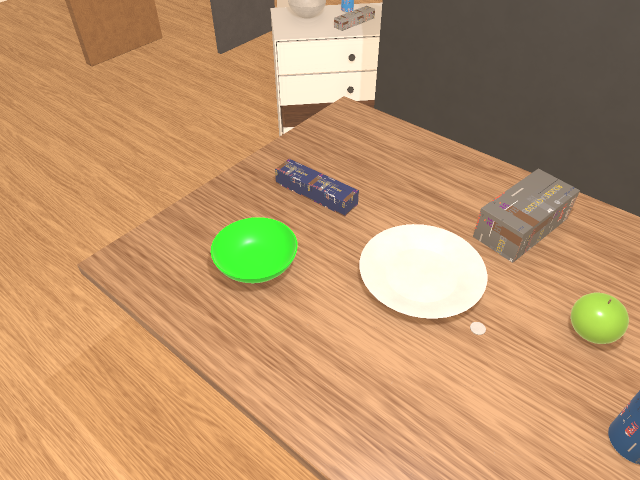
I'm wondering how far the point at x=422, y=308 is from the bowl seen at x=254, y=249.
Around 33.1 cm.
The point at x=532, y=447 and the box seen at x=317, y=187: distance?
60.1 cm
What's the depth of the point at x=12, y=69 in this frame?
It's roughly 330.2 cm from the lens.
